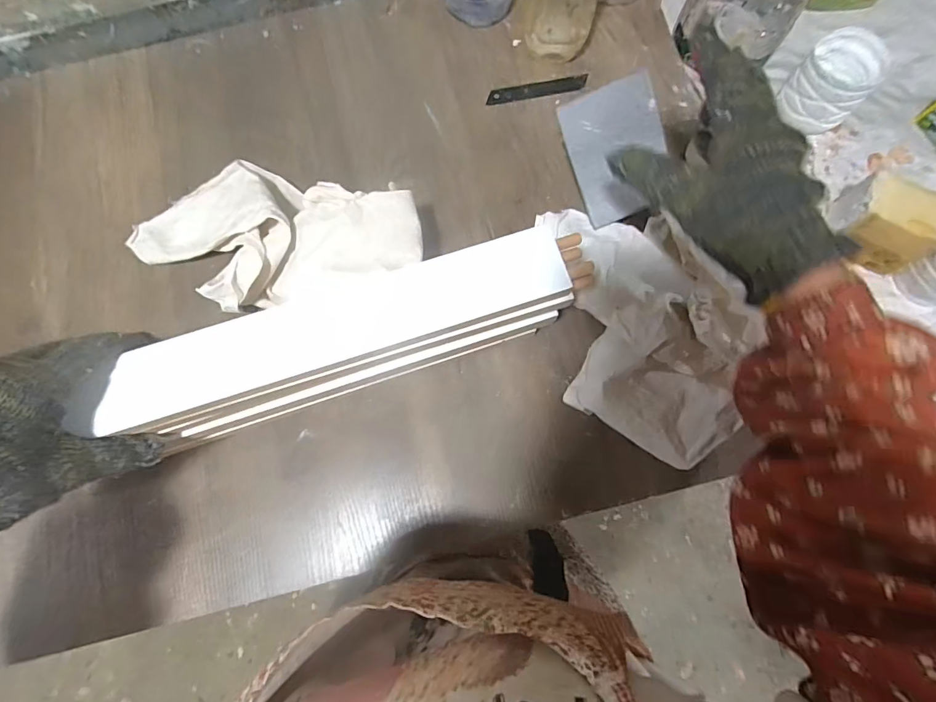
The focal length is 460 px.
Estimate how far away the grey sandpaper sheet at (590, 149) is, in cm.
36.0
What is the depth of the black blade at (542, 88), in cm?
44.1
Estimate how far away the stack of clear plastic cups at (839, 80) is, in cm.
41.1
